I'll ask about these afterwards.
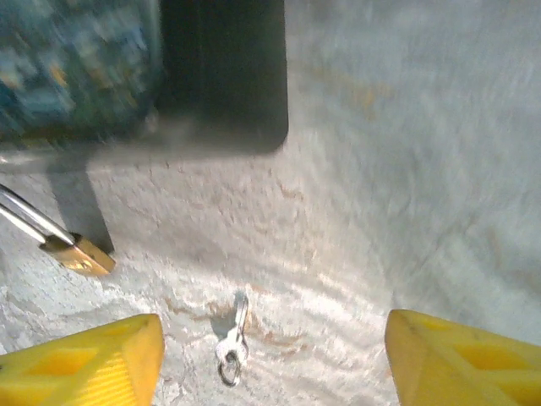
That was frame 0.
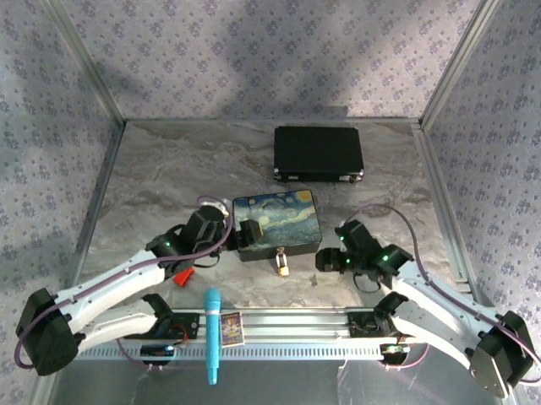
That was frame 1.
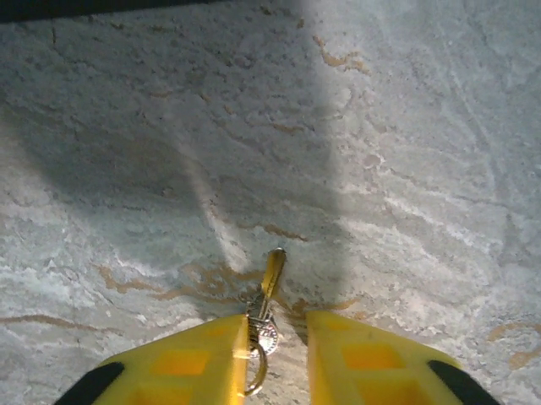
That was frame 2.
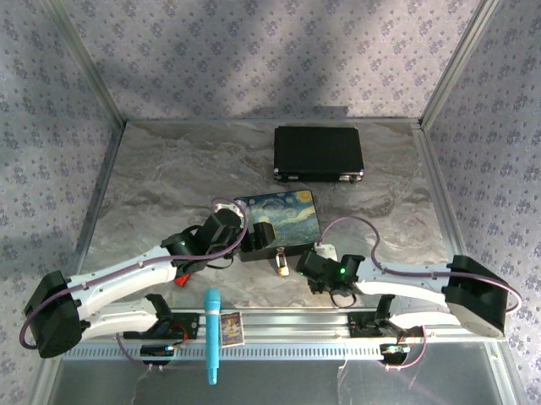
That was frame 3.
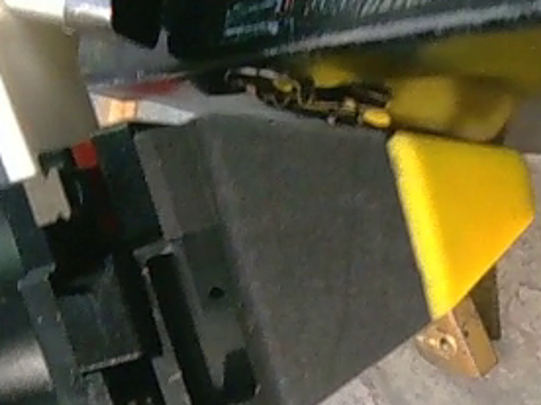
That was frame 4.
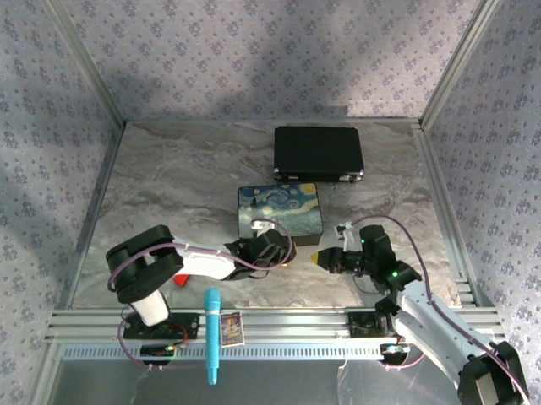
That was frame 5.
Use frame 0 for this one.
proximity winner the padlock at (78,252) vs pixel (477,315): Pixel (477,315)
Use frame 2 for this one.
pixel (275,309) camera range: 4in
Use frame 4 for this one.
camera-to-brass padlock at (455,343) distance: 7in
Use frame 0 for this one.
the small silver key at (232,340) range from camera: 6in
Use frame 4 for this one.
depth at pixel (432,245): 6in
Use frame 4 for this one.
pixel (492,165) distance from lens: 6in
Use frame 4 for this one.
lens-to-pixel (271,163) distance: 5in
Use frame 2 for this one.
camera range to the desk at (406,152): 3in
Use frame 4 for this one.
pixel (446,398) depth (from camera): 8in
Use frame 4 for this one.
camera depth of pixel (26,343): 6in
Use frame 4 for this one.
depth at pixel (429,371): 8in
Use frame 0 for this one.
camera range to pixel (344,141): 5in
